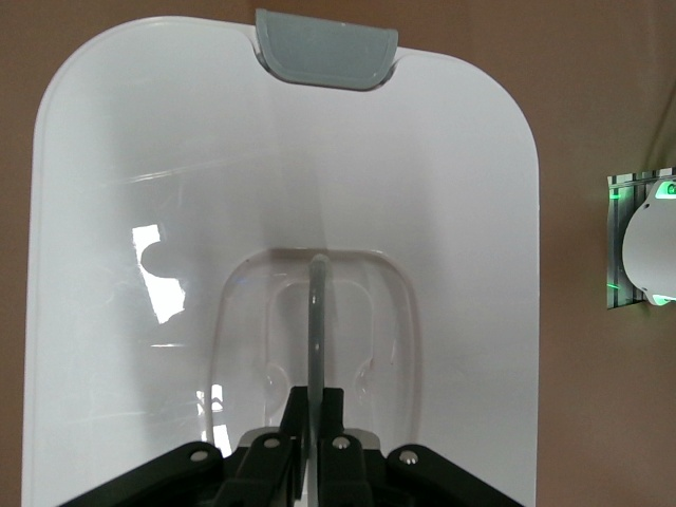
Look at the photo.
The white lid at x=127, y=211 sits 184 mm from the camera.
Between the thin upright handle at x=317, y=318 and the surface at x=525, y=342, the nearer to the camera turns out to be the thin upright handle at x=317, y=318.
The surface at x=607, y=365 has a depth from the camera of 613 mm.
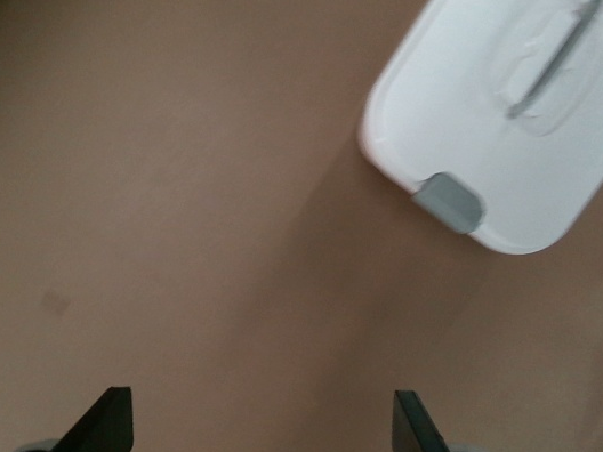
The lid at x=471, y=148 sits 416 mm from the camera.
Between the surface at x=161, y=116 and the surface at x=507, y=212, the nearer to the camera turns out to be the surface at x=507, y=212.
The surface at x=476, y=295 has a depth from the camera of 588 mm.
